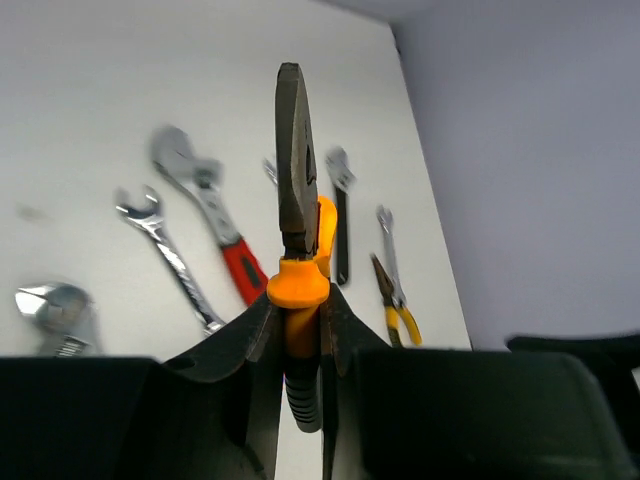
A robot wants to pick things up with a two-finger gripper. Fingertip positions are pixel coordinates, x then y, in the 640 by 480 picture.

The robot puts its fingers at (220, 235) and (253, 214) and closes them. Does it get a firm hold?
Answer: No

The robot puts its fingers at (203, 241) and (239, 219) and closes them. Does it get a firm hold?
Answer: Yes

